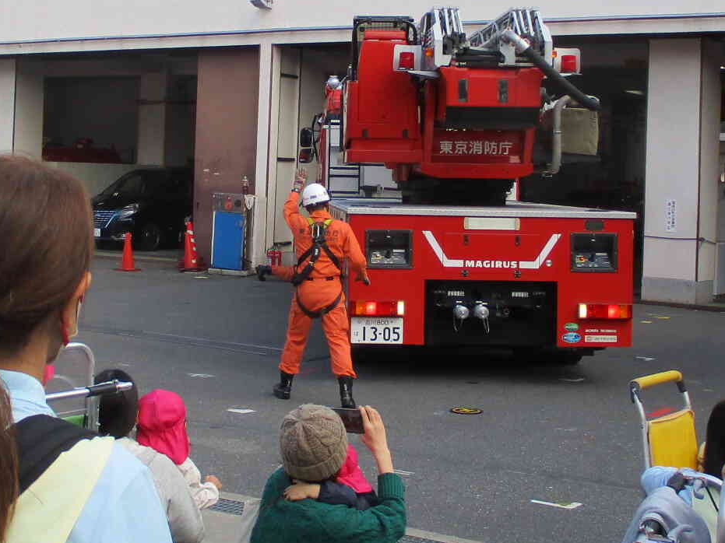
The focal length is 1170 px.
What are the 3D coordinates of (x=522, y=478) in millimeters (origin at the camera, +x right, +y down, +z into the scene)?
(973, 1263, 7436)

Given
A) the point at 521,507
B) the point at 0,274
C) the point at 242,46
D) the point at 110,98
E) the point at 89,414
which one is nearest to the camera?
the point at 0,274

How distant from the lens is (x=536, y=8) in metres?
17.5

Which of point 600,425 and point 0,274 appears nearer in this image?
point 0,274

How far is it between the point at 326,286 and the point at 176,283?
31.4 feet

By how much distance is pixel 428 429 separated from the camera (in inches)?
345

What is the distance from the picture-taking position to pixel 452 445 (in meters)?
8.26

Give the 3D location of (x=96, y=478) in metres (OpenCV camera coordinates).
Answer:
(-0.36, 0.28, 1.60)

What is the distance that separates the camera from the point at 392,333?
10.2 meters

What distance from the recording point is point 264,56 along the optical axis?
65.5ft

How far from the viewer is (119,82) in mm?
33584

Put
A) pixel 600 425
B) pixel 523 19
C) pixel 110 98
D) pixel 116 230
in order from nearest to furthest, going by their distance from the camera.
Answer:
pixel 600 425 → pixel 523 19 → pixel 116 230 → pixel 110 98

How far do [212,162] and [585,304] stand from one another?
12.0 m

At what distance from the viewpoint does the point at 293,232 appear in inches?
370

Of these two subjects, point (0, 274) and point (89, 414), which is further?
point (89, 414)

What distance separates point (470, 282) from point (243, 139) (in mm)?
11100

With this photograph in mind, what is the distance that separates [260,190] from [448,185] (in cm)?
871

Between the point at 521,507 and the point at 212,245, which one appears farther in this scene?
the point at 212,245

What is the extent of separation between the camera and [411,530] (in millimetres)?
6245

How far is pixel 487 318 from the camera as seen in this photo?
412 inches

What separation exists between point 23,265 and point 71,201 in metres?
0.12

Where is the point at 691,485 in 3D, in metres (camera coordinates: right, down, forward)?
(1.04, 0.67, 3.86)

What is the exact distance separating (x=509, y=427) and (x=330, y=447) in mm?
5360
